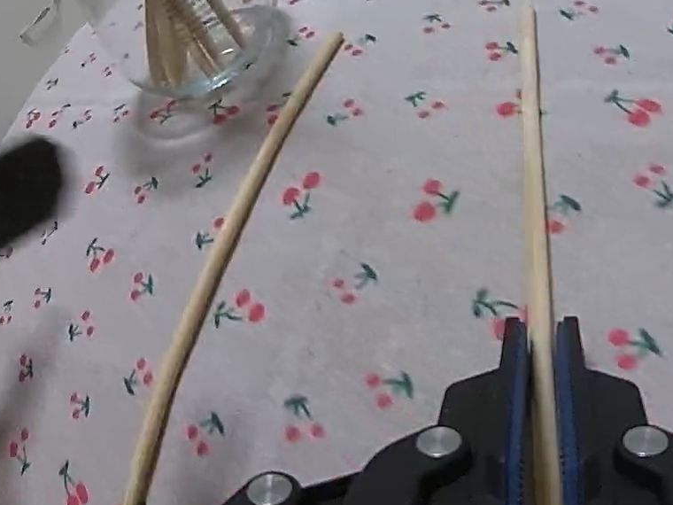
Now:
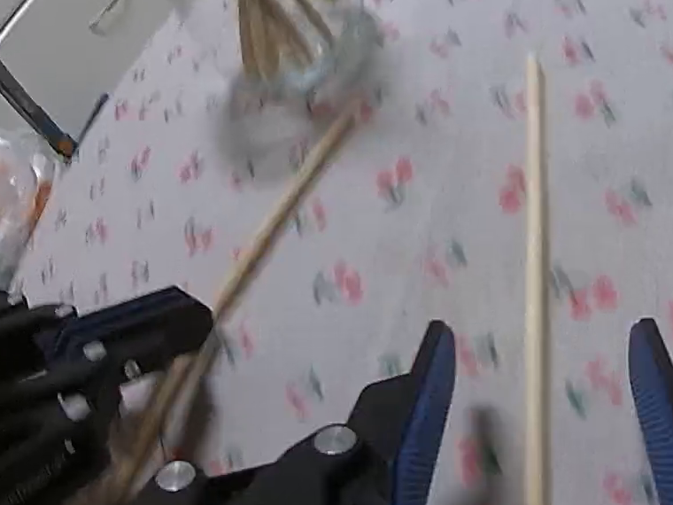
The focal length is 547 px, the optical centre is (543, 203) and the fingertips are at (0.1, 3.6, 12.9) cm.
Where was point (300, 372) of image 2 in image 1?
[198, 407]
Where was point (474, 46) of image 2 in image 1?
[392, 48]
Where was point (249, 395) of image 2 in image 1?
[149, 430]
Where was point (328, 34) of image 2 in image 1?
[238, 34]
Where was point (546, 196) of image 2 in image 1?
[466, 207]
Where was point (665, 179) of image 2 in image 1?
[598, 185]
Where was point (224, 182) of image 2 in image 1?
[127, 196]
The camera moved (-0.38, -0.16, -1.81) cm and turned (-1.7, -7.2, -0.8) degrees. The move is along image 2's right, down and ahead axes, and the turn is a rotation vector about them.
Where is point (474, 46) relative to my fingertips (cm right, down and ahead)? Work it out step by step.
In image 1: (392, 48)
Lens distortion: too large to triangulate
Depth ≈ 22.5 cm
Right of the camera ≈ -2.9 cm
Down from the camera ≈ -6.7 cm
Offset = (right, down, depth) - fingertips = (-2.9, -6.7, 22.5) - (0.1, 3.6, 12.9) = (-3.0, -10.3, 9.6) cm
Between the fingers? no
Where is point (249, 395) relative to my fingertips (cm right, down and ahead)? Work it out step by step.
In image 1: (149, 430)
Lens distortion: too large to triangulate
Depth ≈ 15.2 cm
Right of the camera ≈ -9.6 cm
Down from the camera ≈ 6.3 cm
Offset = (right, down, depth) - fingertips = (-9.6, 6.3, 15.2) - (0.1, 3.6, 12.9) = (-9.7, 2.7, 2.3) cm
Between the fingers? no
